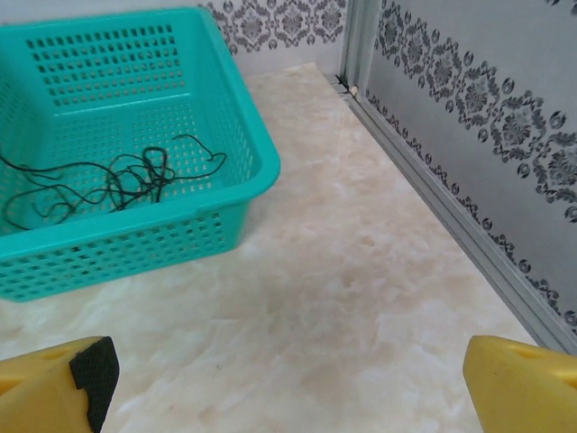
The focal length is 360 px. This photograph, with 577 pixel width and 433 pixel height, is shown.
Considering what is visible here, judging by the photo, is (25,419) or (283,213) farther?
(283,213)

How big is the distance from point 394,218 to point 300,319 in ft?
0.470

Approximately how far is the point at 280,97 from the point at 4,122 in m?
0.323

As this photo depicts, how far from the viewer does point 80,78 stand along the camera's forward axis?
0.436 m

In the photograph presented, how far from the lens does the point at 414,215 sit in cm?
35.5

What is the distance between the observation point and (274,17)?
1.621 ft

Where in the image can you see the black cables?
(116,184)

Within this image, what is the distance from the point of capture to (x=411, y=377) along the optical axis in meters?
0.252

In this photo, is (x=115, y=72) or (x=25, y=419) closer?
(x=25, y=419)

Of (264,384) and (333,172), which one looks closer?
(264,384)

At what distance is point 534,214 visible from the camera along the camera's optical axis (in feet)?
1.093

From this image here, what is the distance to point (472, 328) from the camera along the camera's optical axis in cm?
27.7

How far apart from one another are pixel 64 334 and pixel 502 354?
0.982ft

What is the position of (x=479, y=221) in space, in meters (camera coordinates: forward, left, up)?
(0.401, -0.216, -0.001)

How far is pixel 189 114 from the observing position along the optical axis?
46.2cm

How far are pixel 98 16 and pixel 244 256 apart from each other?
1.136 ft

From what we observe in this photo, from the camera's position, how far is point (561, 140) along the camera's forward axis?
0.294 meters

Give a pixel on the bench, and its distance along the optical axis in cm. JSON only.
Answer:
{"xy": [343, 299], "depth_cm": 29.4}

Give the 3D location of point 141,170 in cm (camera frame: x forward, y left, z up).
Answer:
(39.2, 16.3, 5.6)
